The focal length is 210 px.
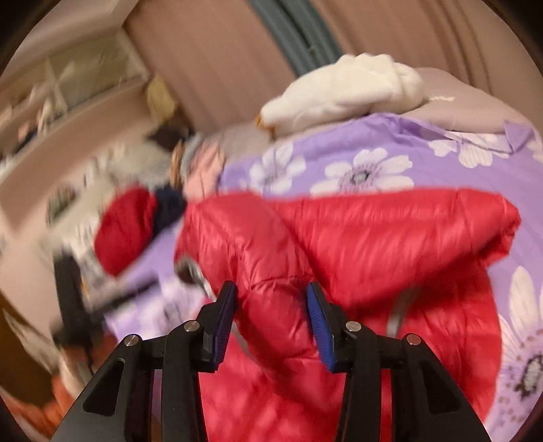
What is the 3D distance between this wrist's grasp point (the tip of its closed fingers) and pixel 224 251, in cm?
4.0

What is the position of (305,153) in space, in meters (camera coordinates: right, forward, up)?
(0.092, 0.540, 0.220)

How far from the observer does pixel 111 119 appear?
1.086 m

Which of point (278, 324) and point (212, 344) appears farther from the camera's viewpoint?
point (278, 324)

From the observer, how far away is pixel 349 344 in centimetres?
7.1

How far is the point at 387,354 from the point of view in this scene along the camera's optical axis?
6.3cm

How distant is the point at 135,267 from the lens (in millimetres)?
655

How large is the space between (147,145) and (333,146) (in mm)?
1365

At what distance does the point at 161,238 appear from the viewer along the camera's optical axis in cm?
73.4

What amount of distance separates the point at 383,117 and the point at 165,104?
1606mm

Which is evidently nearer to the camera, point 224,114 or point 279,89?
point 279,89

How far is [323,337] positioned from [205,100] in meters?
1.717

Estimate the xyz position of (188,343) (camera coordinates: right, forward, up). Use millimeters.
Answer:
(-32, 66, -42)

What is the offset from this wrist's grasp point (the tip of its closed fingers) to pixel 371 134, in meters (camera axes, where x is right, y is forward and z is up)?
(0.240, 0.290, 0.273)

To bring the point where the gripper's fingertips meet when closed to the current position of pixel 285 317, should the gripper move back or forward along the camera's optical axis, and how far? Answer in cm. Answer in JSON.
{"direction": "back", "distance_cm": 2.3}

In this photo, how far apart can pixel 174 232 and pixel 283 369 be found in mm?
727

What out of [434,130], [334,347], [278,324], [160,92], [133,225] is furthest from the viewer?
[160,92]

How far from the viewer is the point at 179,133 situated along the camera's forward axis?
1362 mm

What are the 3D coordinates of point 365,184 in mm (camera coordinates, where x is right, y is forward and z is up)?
(176, 357, 91)

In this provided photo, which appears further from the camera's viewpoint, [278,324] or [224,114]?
[224,114]

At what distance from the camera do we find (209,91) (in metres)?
1.243

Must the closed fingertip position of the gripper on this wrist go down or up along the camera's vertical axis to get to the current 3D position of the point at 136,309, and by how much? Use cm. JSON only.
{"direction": "down", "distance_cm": 17.2}

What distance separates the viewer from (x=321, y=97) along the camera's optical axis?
47.5 cm

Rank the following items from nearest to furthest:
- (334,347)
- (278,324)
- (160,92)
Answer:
(334,347)
(278,324)
(160,92)

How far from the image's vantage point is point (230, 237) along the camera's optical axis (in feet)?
0.420

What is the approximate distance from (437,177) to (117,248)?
3.110ft
